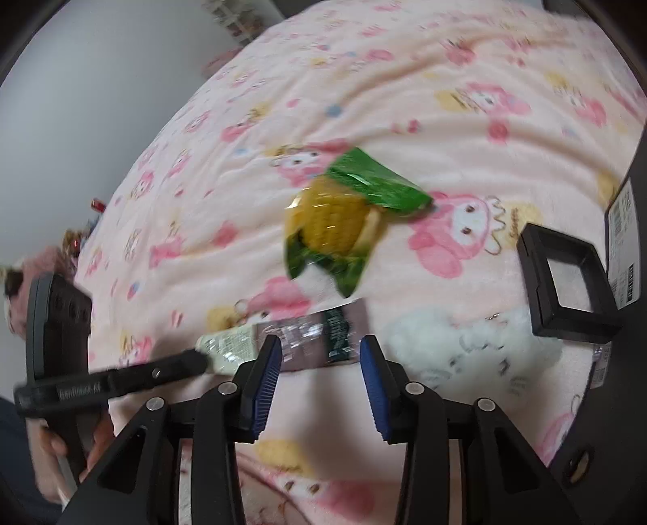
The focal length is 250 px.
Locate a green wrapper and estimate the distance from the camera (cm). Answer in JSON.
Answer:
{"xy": [336, 225], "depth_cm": 17.4}

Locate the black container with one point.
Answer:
(631, 242)

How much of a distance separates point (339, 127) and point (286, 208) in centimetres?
11.7

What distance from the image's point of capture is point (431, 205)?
16.5 centimetres

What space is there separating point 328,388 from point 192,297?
0.537 ft

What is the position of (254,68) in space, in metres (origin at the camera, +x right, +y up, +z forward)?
(-0.182, 0.573, 0.491)

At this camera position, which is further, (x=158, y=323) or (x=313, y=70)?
(x=313, y=70)

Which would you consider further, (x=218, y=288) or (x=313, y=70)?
(x=313, y=70)

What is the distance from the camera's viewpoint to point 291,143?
0.845 feet

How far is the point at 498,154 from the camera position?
150 mm

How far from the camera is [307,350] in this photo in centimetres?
15.6

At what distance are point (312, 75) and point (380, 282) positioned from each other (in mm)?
382

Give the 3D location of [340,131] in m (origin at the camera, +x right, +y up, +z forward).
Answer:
(0.021, 0.156, 0.235)

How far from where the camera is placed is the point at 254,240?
0.717 ft

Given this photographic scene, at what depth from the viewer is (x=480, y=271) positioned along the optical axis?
13.4 cm

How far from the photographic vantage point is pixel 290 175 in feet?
0.769

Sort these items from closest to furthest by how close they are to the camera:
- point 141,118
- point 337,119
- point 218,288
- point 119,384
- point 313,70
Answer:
1. point 119,384
2. point 218,288
3. point 337,119
4. point 313,70
5. point 141,118

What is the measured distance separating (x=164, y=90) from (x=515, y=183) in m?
2.222

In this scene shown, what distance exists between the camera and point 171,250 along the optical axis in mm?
263
